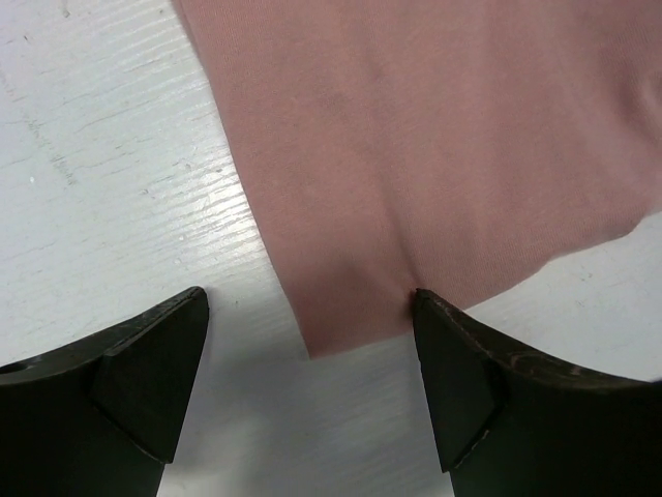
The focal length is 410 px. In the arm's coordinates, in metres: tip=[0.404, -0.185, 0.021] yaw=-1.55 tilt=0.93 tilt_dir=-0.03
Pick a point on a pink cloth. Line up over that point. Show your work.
Pink cloth: at (440, 145)
Going straight down, the gripper lands at: (308, 297)
Error right in the image ≈ 0.051 m
Error up in the image ≈ 0.059 m
Image right, in the arm's axes = (cos(yaw), sin(yaw)) = (cos(-1.55), sin(-1.55)) = (0.021, -1.000)
Image up, in the arm's axes = (-sin(yaw), cos(yaw)) = (1.000, 0.021)
Move = error right × image right + error up × image up = 0.051 × (0.021, -1.000) + 0.059 × (1.000, 0.021) = (0.060, -0.050) m
Goal = tip + move = (0.404, -0.185) + (0.060, -0.050) = (0.464, -0.235) m
Distance to move = √(0.060² + (-0.050)²) = 0.078 m
Lined up to begin with (within 0.02 m)? 0.078 ≥ 0.02, so no
